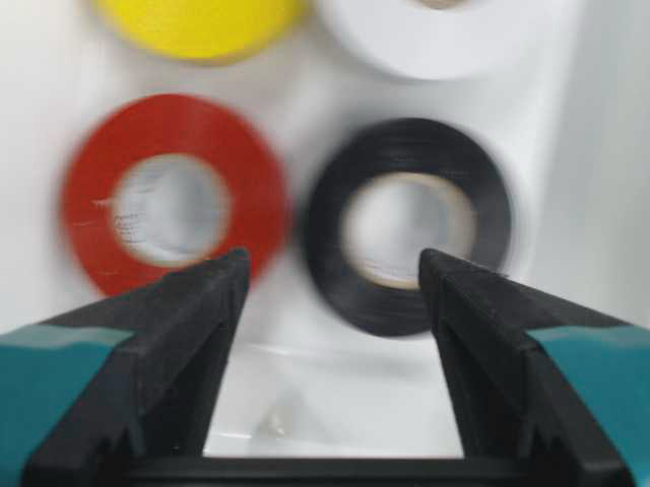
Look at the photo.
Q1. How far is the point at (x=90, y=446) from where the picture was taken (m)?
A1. 0.087

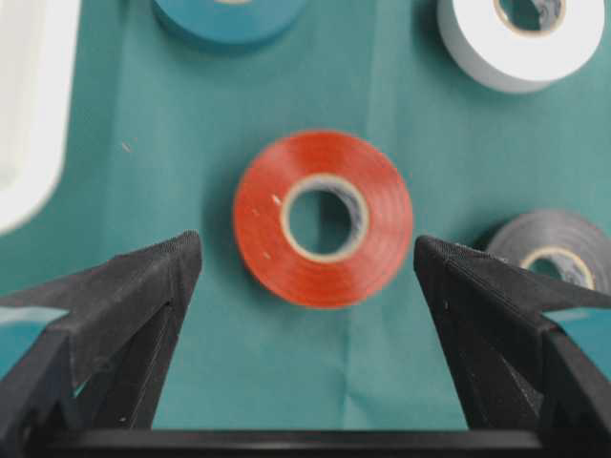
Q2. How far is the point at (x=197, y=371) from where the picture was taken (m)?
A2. 0.252

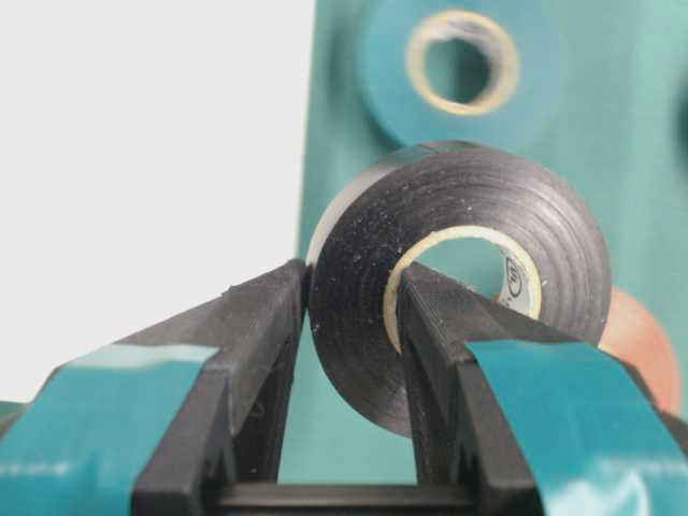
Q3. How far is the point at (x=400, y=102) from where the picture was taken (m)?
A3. 0.241

